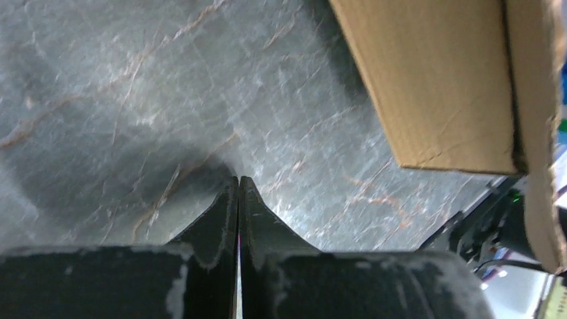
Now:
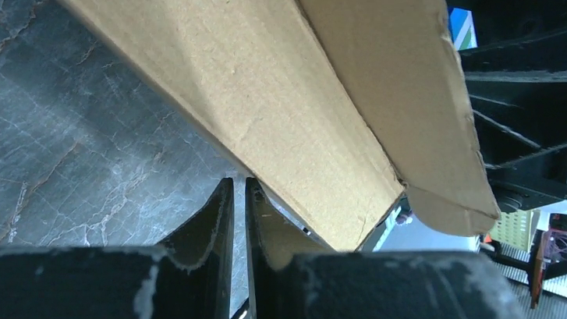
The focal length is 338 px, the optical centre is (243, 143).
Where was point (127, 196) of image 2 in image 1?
hidden
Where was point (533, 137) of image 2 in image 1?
moved
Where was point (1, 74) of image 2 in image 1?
[194, 44]
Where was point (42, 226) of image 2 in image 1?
[181, 214]
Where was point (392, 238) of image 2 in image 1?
hidden
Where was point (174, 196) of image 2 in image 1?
[297, 211]
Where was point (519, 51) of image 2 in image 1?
moved
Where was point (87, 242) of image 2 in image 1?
hidden
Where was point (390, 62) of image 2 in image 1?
out of view
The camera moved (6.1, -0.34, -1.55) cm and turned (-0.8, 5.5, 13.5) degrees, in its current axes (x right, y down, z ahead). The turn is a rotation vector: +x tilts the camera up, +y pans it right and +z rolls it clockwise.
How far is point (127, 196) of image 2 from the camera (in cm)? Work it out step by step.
In image 1: hidden, so can't triangulate
Depth ~ 18.2 cm
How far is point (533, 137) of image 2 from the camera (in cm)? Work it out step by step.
In image 1: it moved, so can't triangulate
Depth ~ 13.3 cm
